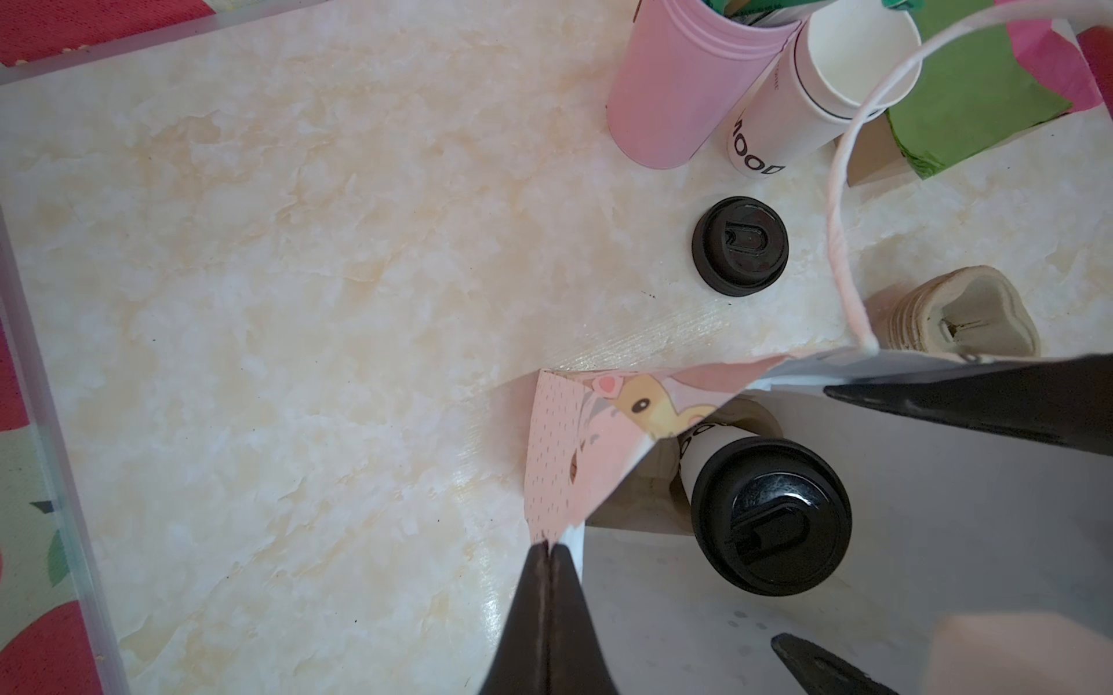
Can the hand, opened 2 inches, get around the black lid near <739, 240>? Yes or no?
No

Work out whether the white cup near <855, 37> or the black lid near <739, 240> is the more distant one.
The black lid

